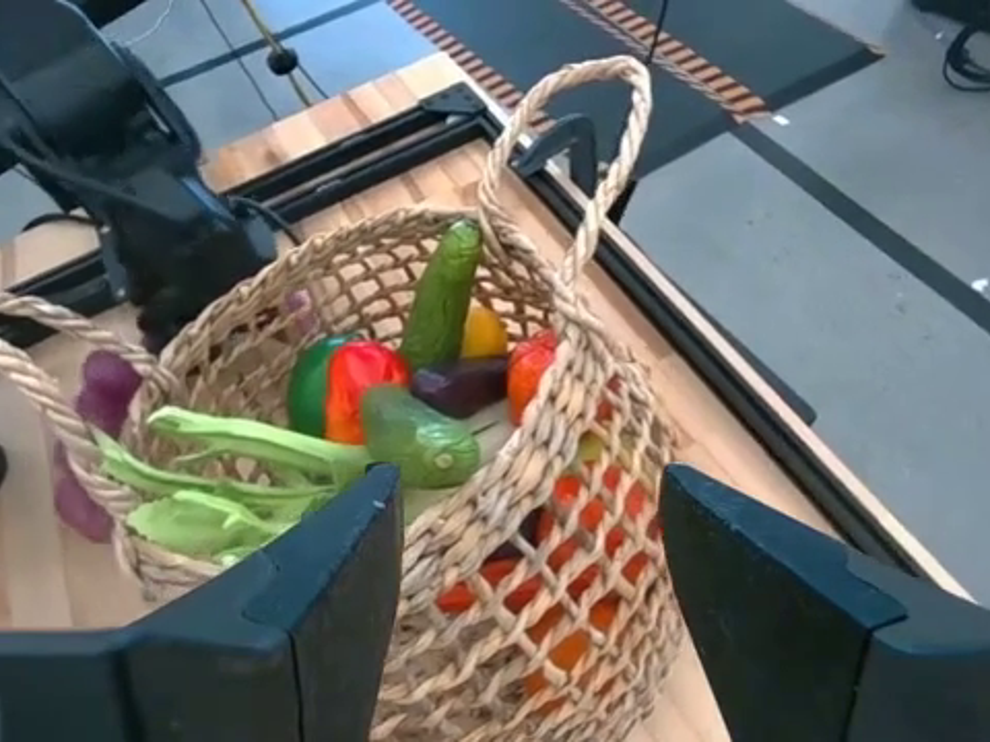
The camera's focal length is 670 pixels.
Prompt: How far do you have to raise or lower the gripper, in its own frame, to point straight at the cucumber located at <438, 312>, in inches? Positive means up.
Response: -2.4

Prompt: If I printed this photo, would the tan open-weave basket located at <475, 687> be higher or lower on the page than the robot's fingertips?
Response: lower

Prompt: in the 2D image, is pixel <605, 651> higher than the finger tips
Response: no

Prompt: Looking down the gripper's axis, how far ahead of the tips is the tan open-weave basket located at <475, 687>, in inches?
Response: 5.1

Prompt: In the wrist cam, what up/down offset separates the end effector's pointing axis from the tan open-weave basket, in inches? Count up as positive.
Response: -6.9

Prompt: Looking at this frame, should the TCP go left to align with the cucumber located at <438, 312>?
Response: yes

